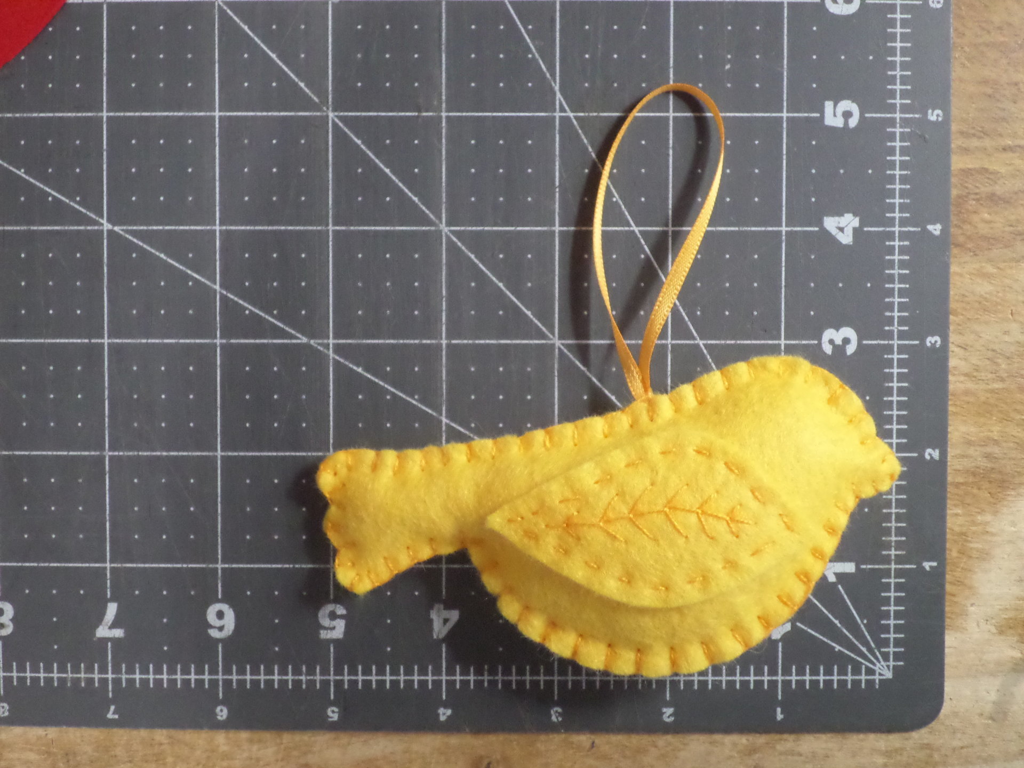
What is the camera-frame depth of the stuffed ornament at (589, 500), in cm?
27.3
